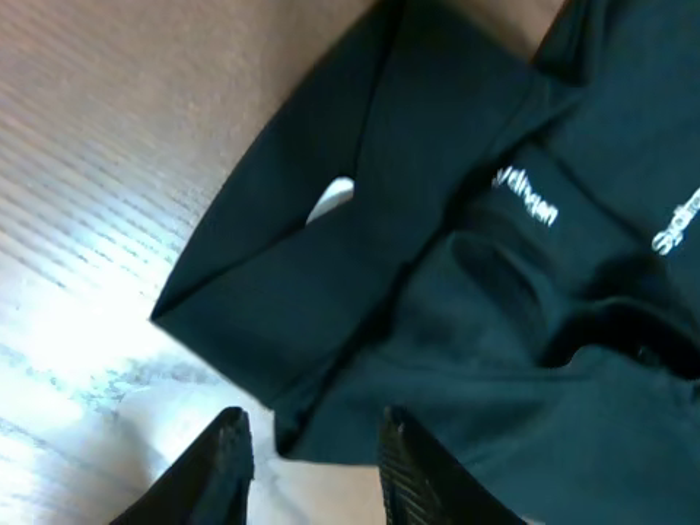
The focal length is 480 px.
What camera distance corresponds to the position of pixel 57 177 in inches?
7.43

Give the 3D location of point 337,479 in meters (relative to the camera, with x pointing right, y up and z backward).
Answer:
(-0.007, -0.116, -0.253)

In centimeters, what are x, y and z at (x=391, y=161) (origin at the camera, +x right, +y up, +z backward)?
(1.8, 4.5, -21.4)

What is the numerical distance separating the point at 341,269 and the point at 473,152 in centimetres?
8.0

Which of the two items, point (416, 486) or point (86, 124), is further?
point (86, 124)

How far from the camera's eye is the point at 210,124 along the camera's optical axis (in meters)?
0.197

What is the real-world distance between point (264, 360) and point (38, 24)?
0.168 meters

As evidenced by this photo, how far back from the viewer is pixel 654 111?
0.777ft

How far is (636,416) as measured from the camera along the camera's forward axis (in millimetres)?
276

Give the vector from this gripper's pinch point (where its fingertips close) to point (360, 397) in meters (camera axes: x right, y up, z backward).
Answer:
(0.013, -0.031, -0.135)

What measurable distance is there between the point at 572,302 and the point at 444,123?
0.361ft

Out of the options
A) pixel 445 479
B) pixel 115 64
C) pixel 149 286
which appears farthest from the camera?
pixel 149 286

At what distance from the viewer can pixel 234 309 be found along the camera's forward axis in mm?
212

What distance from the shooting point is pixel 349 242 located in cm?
21.9

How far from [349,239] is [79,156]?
121mm

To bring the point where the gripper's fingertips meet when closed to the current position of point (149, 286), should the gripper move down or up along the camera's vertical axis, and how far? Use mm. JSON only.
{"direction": "up", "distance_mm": 23}

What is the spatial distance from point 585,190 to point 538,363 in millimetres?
88

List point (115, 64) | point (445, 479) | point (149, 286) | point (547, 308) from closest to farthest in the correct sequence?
point (445, 479)
point (115, 64)
point (149, 286)
point (547, 308)

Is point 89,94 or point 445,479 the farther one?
point 89,94

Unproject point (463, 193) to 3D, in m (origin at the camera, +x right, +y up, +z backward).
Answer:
(0.051, 0.032, -0.221)

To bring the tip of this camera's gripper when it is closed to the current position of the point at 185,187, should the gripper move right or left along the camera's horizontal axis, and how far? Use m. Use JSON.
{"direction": "left", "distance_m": 0.063}

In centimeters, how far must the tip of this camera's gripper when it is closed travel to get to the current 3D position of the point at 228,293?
12.6

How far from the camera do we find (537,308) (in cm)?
23.7

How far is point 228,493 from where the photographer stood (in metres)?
0.079

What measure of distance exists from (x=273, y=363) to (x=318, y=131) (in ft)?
0.357

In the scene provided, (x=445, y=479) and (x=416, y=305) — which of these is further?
(x=416, y=305)

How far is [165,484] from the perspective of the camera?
61mm
